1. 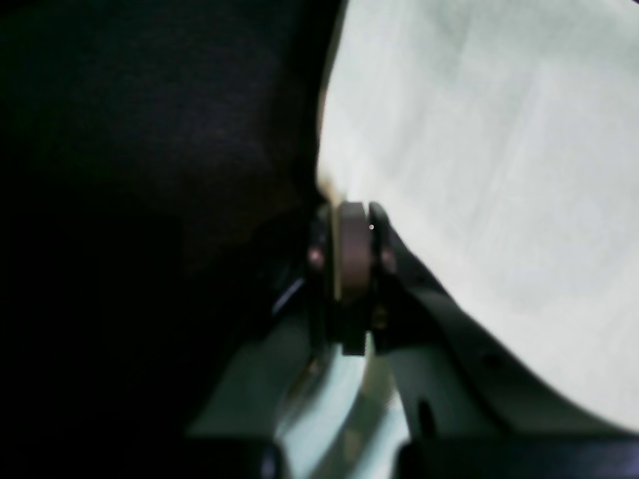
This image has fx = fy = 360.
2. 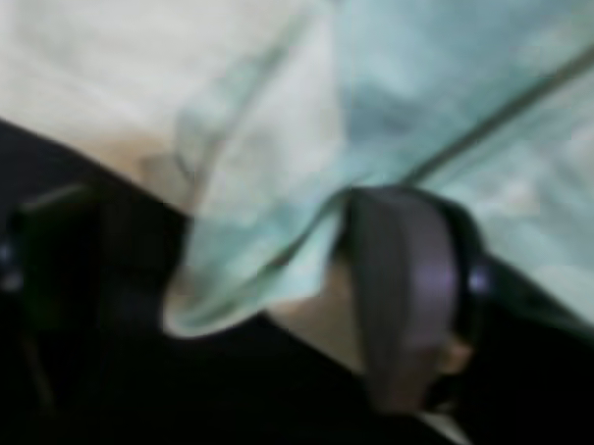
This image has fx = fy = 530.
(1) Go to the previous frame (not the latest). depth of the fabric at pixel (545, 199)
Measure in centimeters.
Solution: Its depth is about 13.3cm.
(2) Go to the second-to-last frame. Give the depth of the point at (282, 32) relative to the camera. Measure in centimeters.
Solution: I'd say 11.8cm.
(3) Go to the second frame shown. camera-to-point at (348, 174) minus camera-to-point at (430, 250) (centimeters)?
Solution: Around 3.8cm deeper.
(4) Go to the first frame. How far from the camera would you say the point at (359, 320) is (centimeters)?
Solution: Looks like 10.0cm.
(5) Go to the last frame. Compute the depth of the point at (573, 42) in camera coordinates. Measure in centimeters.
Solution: I'd estimate 9.3cm.
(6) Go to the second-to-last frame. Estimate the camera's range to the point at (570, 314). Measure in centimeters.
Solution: The depth is 13.5cm.
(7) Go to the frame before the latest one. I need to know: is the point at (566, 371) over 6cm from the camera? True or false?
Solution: true
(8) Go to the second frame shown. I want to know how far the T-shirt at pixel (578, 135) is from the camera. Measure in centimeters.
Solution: Approximately 10.2cm.
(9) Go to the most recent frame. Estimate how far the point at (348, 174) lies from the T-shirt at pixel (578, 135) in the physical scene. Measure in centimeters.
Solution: I'd say 4.3cm.
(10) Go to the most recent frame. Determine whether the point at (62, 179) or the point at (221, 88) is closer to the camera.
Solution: The point at (221, 88), I think.
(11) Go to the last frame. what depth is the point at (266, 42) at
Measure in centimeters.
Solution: That's 10.7cm.
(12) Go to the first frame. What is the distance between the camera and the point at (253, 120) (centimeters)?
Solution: 11.8cm from the camera.
